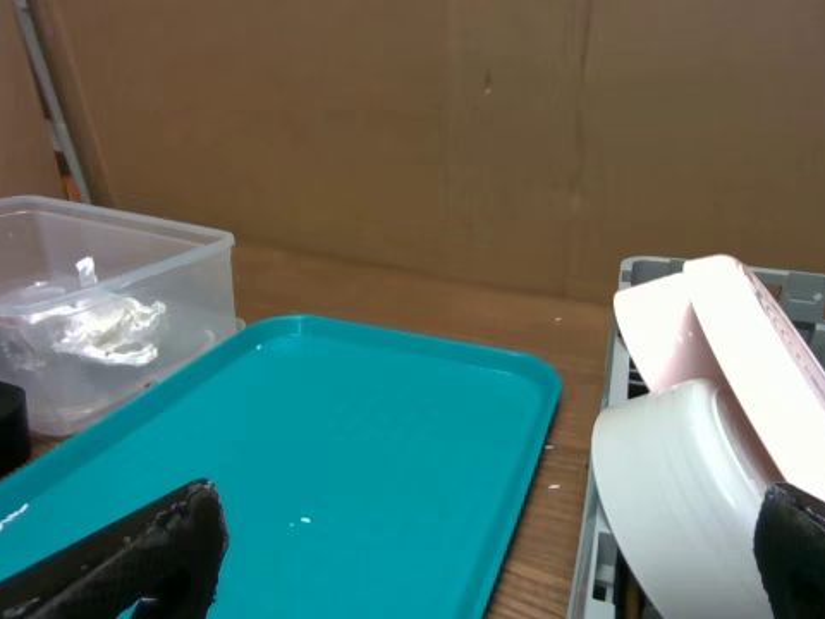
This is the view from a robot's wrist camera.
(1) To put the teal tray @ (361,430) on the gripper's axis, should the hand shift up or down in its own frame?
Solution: down
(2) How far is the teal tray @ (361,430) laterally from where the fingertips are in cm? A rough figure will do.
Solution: 9 centimeters left
